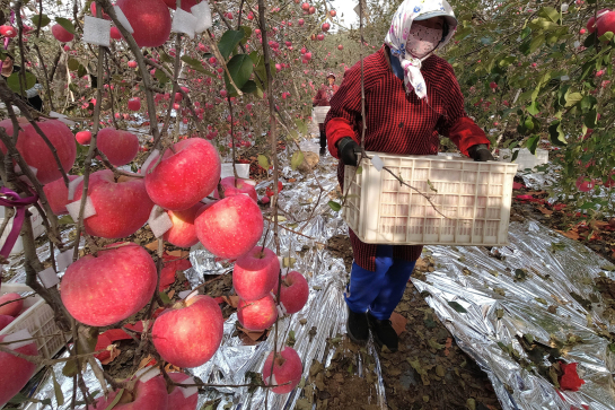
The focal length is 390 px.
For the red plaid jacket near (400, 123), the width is 0.64 m.
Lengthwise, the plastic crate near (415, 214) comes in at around 0.56 m.
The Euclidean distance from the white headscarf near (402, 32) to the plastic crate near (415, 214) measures 0.67 m.
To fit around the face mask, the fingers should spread 0.15 m.
